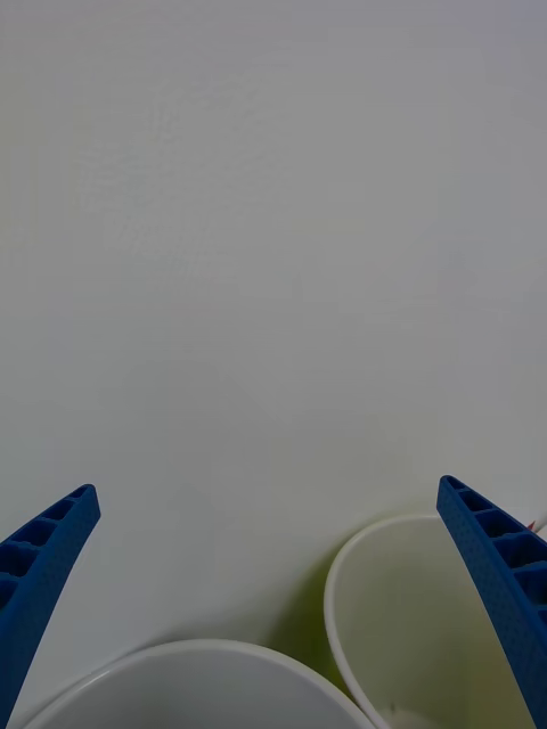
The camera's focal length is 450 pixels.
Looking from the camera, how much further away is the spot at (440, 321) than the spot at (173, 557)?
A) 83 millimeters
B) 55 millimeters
A
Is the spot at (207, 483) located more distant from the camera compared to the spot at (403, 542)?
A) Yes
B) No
B
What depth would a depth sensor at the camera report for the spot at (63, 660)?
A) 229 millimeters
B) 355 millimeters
A
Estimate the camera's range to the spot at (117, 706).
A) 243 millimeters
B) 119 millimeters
A
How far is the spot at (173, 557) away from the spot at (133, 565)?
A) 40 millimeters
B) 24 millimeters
B
